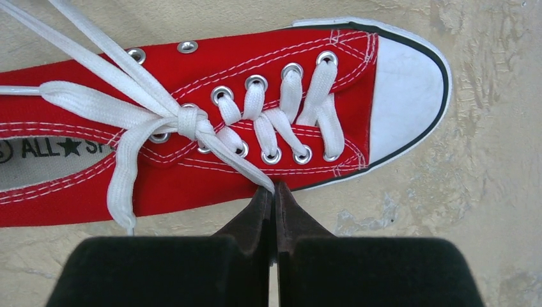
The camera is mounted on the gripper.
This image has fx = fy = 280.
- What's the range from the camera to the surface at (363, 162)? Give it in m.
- Roughly 0.148m from the viewpoint.
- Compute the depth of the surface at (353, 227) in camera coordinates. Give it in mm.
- The surface at (353, 227) sits about 215mm away.
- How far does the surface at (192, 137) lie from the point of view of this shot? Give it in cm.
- I'd say 11.2cm.
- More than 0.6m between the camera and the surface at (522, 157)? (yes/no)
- no
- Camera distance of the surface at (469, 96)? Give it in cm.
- Maybe 20.1cm.
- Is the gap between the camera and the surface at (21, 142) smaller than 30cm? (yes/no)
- yes
